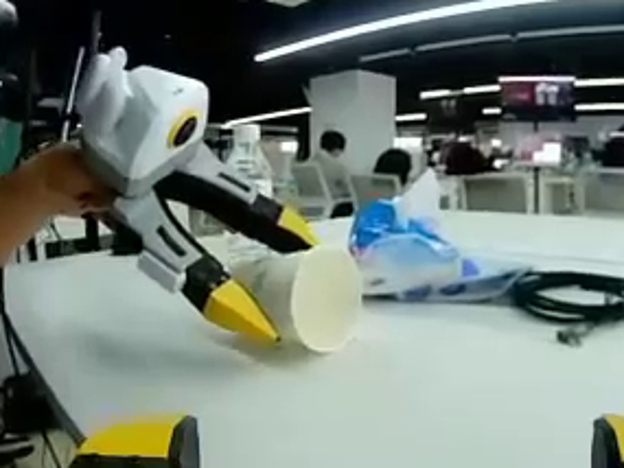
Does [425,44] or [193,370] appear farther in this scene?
[425,44]

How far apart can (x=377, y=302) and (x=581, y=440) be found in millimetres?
274

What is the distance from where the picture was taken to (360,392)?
0.258 meters

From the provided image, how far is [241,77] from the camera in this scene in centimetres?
530.3

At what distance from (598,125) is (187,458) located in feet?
18.710

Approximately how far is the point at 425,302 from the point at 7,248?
364mm

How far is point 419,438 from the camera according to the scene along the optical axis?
204 millimetres

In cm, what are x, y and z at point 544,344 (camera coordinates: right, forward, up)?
(16.5, 30.1, -8.2)

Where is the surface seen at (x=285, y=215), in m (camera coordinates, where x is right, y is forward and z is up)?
(-0.020, 0.360, 0.014)

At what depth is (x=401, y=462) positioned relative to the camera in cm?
18.6

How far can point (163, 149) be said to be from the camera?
0.281 metres

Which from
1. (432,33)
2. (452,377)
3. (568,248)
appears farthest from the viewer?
(432,33)

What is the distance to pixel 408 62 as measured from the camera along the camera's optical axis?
201.33 inches

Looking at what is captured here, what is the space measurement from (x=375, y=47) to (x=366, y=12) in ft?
1.958

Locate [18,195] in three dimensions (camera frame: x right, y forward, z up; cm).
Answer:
(-21.7, 29.2, 2.5)

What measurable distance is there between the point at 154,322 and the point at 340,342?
7.04 inches

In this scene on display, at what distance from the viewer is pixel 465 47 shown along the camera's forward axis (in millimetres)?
4855

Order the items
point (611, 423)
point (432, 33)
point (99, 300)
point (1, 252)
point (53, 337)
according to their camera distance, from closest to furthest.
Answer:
point (611, 423) < point (1, 252) < point (53, 337) < point (99, 300) < point (432, 33)

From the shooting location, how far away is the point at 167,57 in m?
5.068

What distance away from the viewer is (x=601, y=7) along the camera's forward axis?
3819 millimetres

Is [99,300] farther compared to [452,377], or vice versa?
[99,300]

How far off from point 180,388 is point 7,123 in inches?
62.42

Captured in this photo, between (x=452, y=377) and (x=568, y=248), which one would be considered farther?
(x=568, y=248)
